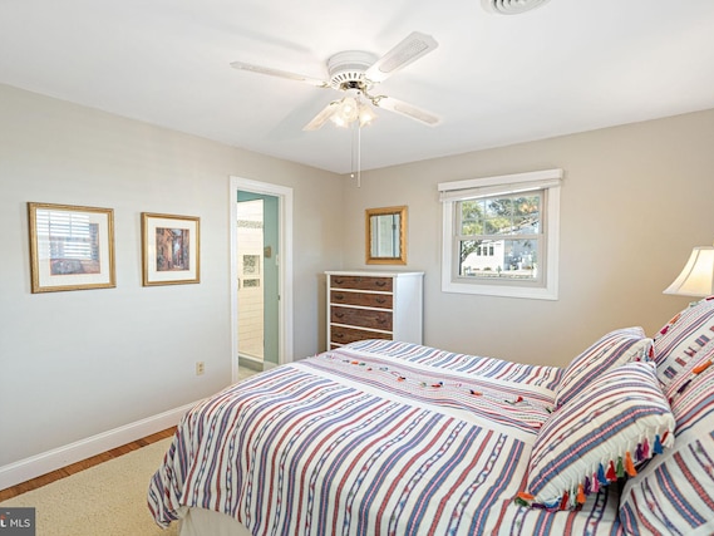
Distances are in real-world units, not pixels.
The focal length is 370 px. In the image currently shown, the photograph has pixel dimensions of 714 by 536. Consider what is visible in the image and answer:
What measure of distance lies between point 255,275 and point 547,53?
3.81 metres

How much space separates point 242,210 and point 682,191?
4326 mm

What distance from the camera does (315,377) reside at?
1802 mm

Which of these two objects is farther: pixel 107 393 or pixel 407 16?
pixel 107 393

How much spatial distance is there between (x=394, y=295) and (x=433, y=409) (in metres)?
1.99

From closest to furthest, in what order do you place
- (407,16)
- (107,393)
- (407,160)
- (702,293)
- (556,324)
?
(407,16) → (702,293) → (107,393) → (556,324) → (407,160)

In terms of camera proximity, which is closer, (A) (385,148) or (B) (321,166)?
(A) (385,148)

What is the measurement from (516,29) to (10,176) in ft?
9.27

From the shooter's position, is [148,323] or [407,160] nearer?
[148,323]

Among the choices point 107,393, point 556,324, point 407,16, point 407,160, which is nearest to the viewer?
point 407,16

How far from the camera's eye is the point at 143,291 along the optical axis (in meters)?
2.73

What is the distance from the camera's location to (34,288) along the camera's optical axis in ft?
7.23

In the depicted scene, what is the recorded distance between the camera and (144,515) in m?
1.92

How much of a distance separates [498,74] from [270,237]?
9.16 ft

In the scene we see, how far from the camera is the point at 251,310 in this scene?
4545 millimetres

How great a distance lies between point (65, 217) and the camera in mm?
2320

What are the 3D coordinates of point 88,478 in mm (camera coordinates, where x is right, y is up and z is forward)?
(-1649, -1293, 2212)

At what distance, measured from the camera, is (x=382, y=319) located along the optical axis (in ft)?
11.5

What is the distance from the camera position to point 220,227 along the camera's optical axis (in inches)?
126

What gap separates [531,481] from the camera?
97 centimetres

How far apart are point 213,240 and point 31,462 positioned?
1.88 m

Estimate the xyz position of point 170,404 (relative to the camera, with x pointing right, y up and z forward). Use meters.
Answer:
(-1.51, -1.10, 2.93)

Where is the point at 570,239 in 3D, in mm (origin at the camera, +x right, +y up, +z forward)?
(1741, 236, 3028)
